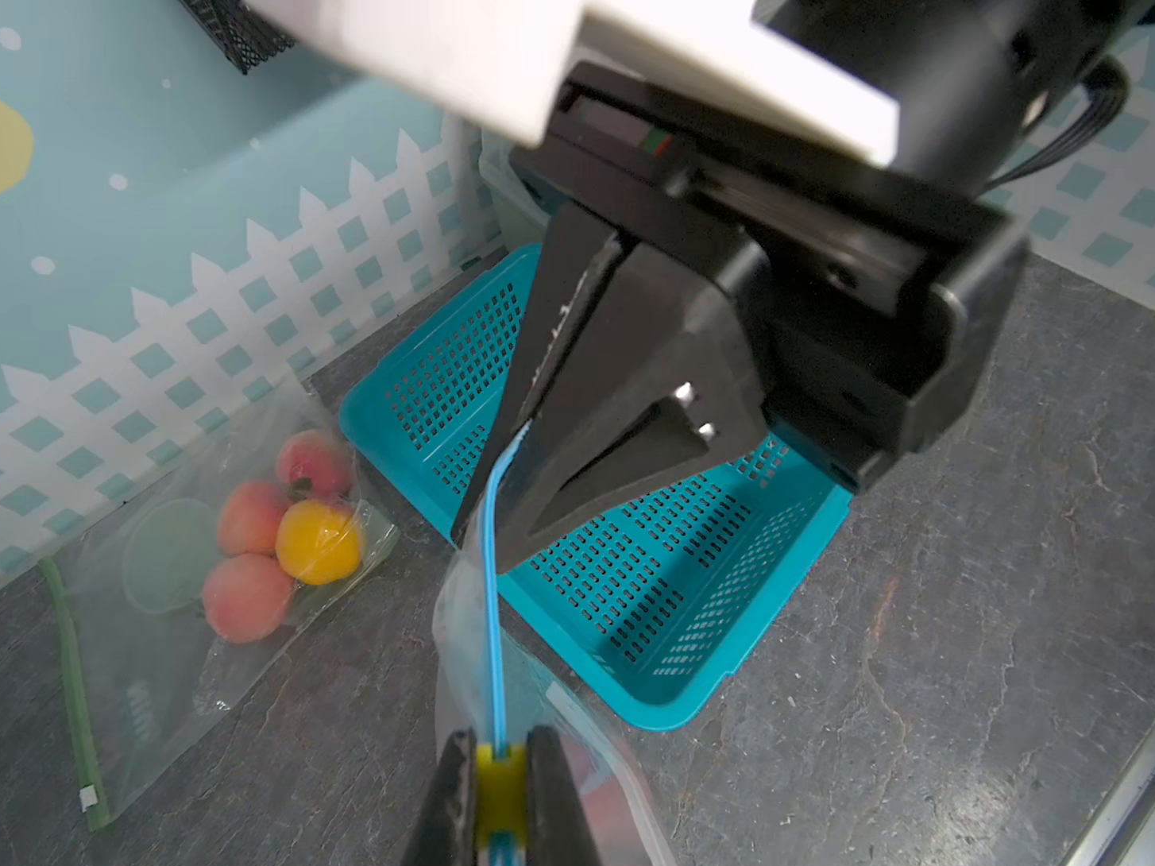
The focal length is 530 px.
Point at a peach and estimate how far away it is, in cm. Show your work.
Position in the image: (250, 590)
Edges: (217, 566), (276, 628)
Span in the image = sqrt((276 - 217)^2 + (628 - 566)^2) = 86 px
True span ≈ 7.0 cm
Distance from the camera = focal length * true span / span in the image = 530 * 7.0 / 86 = 43.1 cm
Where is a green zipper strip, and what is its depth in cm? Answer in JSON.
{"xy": [86, 759], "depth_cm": 44.4}
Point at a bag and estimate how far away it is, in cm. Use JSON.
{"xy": [175, 617], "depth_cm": 49.6}
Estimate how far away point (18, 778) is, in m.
0.450
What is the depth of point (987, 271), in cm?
7.6
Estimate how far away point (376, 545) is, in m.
0.465
